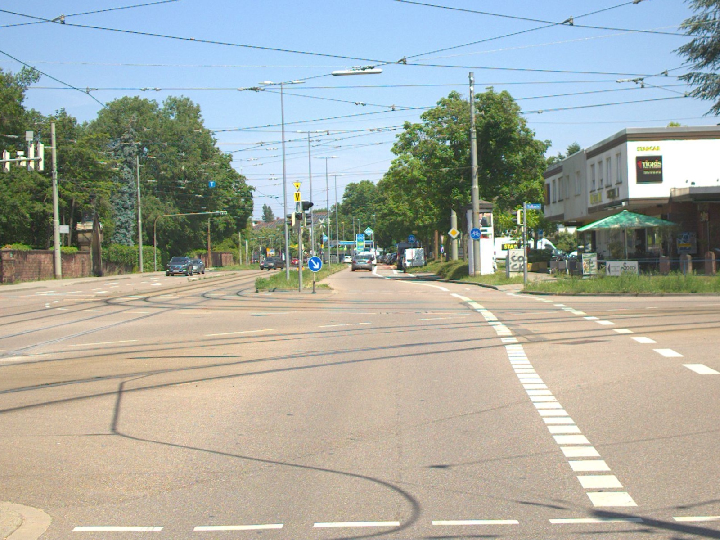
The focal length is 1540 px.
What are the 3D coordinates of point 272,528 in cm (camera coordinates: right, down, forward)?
(-48, 142, 852)

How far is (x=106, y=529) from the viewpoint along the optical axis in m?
8.71

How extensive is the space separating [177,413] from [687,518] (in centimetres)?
695

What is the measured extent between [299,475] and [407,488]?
1.07 meters

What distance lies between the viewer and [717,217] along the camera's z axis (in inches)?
2798

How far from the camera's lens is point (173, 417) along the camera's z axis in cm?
1420

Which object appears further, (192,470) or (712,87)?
(712,87)

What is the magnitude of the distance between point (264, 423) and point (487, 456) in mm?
2959

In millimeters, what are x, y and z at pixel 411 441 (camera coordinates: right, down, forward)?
(404, 1345, 12188)

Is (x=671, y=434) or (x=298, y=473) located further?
(x=671, y=434)

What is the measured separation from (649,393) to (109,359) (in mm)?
9215

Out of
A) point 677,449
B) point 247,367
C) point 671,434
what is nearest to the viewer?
point 677,449

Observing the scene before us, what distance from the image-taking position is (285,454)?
11653 mm

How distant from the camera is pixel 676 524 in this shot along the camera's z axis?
8482 mm

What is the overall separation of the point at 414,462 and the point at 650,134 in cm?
6349

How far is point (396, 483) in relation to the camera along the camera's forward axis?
32.9 feet

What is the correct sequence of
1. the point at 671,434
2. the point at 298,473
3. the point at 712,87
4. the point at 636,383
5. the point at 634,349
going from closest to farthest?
the point at 298,473, the point at 671,434, the point at 636,383, the point at 634,349, the point at 712,87

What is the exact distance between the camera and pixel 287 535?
8311 mm

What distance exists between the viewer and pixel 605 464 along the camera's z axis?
10.8 m

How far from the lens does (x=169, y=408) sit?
49.9 ft

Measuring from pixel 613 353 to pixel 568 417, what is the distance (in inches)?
313

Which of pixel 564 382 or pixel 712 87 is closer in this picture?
pixel 564 382

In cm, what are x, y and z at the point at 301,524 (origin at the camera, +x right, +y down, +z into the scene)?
(-33, 142, 870)
